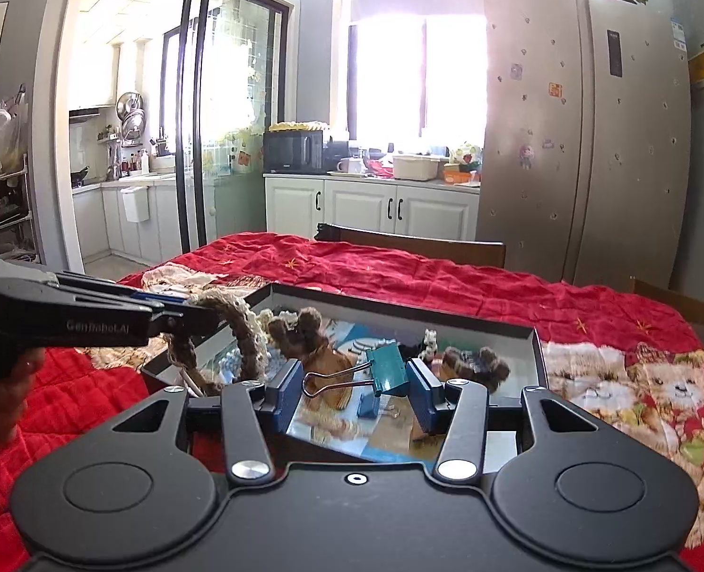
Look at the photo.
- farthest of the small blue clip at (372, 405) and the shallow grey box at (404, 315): The shallow grey box
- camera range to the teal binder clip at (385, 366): 148 mm
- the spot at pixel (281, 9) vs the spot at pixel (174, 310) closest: The spot at pixel (174, 310)
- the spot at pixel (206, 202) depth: 1943 mm
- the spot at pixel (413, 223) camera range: 1837 mm
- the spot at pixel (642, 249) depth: 1045 mm
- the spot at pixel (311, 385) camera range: 292 mm
